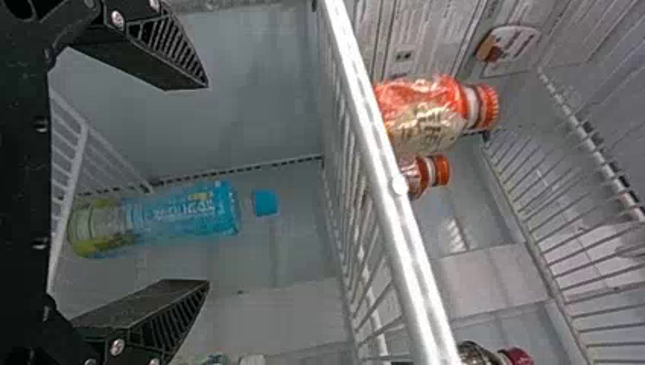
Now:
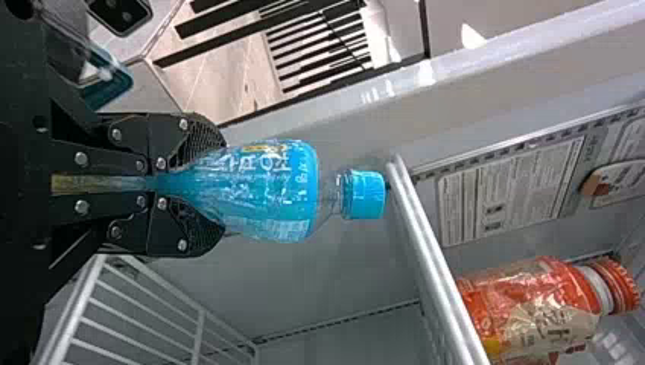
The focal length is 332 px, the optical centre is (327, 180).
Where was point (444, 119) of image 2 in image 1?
out of view
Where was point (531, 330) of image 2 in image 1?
[412, 125]
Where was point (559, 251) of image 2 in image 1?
hidden
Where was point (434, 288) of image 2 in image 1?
[336, 43]
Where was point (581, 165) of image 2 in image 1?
[484, 21]
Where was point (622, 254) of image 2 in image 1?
[492, 131]
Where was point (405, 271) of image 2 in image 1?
[312, 117]
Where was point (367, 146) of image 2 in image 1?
out of view
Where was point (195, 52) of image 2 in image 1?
out of view
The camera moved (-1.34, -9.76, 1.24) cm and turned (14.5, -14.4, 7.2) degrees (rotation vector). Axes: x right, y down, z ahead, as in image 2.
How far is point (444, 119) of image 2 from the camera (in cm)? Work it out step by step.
Same point in image 1: out of view, so can't triangulate
Estimated depth ≈ 27.7 cm
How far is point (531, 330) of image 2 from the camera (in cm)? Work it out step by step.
Same point in image 1: (412, 125)
Lens distortion: small
Corrected for the turn = (412, 125) rotated by (-14.5, 14.4, -7.2) degrees = (504, 192)
Parallax in y = 192 − 330 = -138 px
Pixels from centre = 192 − 180 = 12 px
Depth = (focal length × move down − pixels from centre × move ahead) ÷ parallax = (332 × (-9.76) − 12 × 1.24) ÷ (-138) = (-3240.32 − 14.88) ÷ (-138) = -3255.2 ÷ (-138) = 23.6 cm
